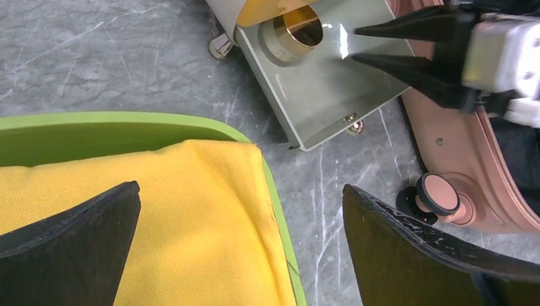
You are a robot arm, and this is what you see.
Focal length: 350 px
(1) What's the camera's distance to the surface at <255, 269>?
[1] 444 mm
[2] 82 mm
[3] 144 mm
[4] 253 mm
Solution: [4]
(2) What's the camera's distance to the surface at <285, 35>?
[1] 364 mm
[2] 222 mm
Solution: [1]
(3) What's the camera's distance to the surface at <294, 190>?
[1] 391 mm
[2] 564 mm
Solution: [1]
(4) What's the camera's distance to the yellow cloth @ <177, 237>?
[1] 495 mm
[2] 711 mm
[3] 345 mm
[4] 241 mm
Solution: [4]
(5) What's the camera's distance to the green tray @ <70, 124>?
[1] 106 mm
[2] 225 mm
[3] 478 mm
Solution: [2]
